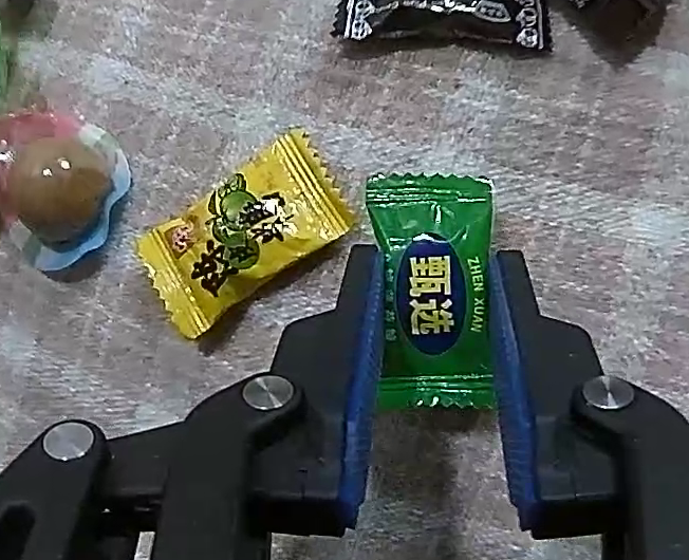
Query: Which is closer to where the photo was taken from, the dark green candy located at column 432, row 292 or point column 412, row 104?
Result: dark green candy located at column 432, row 292
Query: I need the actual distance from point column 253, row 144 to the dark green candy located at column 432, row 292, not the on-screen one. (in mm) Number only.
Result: 60
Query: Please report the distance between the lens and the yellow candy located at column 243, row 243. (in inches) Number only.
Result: 5.6
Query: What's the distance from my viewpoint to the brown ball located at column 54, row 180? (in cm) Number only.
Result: 14.9
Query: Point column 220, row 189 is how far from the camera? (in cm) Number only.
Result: 14.6
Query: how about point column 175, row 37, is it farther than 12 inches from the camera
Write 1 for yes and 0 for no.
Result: 0
